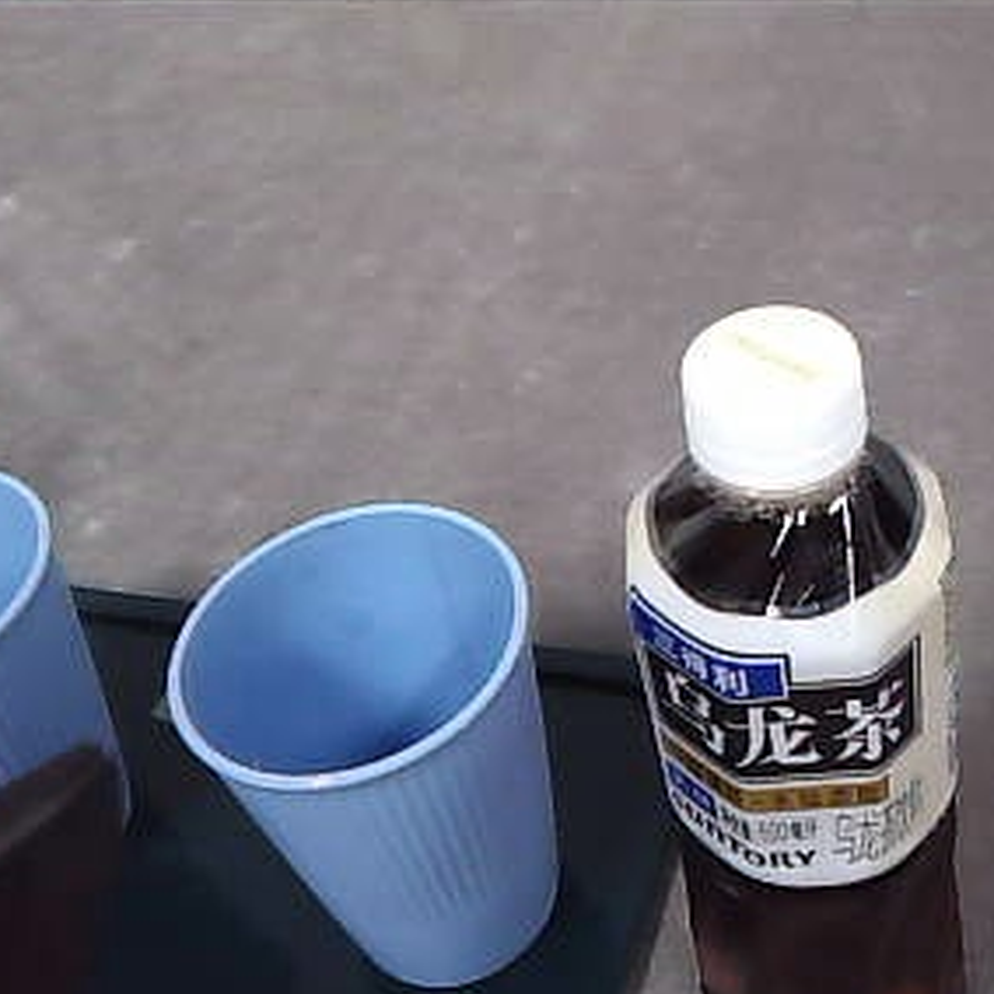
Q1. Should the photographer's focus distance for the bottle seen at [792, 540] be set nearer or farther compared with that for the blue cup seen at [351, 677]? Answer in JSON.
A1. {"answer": "nearer"}

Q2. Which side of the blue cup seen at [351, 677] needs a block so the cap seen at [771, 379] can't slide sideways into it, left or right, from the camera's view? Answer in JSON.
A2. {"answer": "right"}

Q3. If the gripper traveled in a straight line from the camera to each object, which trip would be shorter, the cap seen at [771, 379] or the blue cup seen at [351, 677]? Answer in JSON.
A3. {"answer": "the cap"}

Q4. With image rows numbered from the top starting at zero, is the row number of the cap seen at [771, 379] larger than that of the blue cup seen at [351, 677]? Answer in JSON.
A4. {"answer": "no"}

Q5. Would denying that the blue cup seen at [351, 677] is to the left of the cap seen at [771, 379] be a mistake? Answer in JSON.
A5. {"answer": "yes"}

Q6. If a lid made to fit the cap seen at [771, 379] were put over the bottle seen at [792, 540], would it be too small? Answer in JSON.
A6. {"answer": "yes"}

